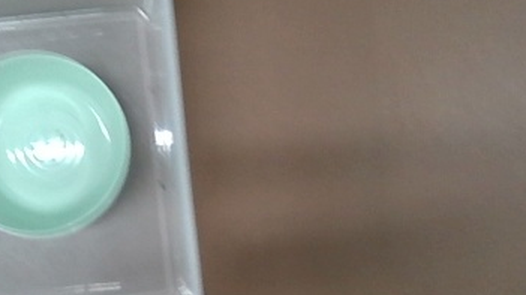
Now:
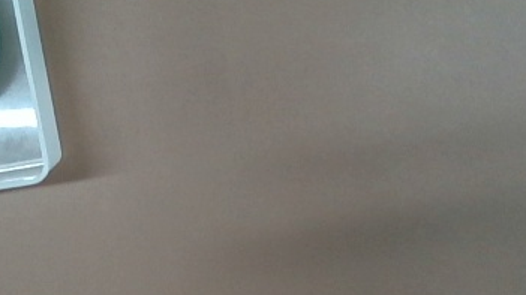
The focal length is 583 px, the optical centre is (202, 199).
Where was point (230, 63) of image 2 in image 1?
[393, 190]
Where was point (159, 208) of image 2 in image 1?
out of view
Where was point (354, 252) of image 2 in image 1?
out of view
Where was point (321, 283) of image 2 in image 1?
out of view
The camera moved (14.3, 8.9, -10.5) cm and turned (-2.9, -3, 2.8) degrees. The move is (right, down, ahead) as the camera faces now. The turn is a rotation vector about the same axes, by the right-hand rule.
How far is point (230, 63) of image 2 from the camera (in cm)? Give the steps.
Same point in image 1: (393, 190)
Lens distortion: small
Without the rotation = (393, 190) rotated by (2.9, 3, -2.8) degrees = (427, 150)
Disparity in x = 427 - 230 = 197 px
Pixels from centre = 427 - 202 = 225 px
Depth = (focal length * move right - pixels from centre * move ahead) / disparity = (583 * 14.3 - 225 * (-10.5)) / 197 = (8336.9 - (-2362.5)) / 197 = 10699.4 / 197 = 54.3 cm
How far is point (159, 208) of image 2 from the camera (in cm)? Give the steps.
Same point in image 1: out of view, so can't triangulate
Estimated depth ≈ 55.4 cm
